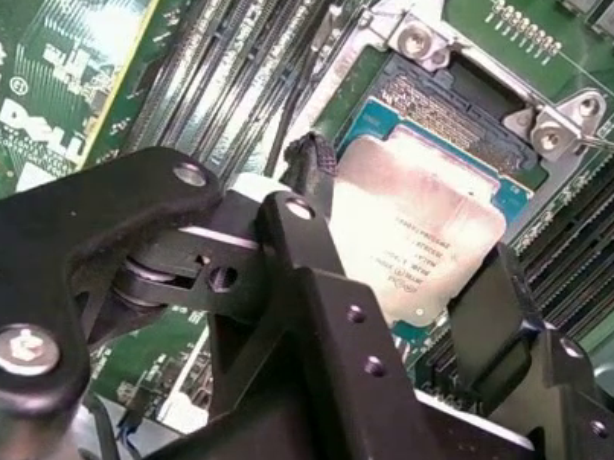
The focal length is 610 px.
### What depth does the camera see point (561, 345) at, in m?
Its depth is about 0.118 m.

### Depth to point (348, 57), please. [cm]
Around 16.8 cm.

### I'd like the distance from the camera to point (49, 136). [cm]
It's about 19.2 cm away.

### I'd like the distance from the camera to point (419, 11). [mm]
It's 159 mm away.

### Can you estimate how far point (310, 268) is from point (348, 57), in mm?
Best guess: 93 mm.

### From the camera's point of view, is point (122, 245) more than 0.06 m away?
yes

